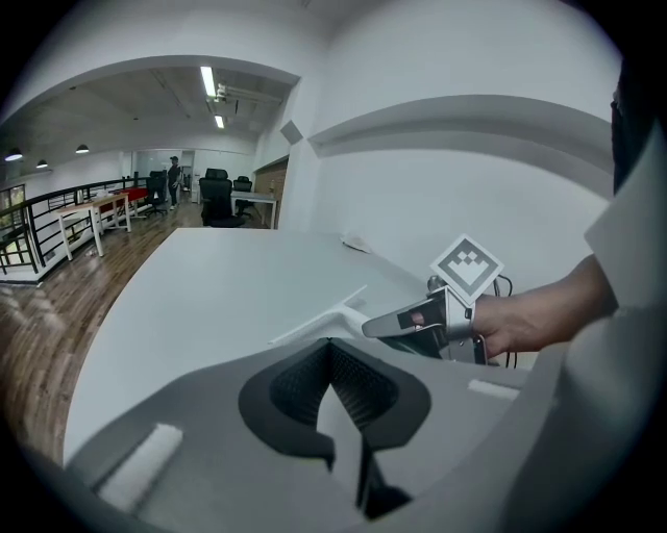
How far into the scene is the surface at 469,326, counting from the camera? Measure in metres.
0.116 metres.
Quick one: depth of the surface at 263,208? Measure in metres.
3.871 metres.
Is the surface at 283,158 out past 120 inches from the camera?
No.
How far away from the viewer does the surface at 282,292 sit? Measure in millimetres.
388 millimetres.
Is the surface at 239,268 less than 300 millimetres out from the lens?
No.
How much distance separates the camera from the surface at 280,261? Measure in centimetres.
53.1 centimetres.
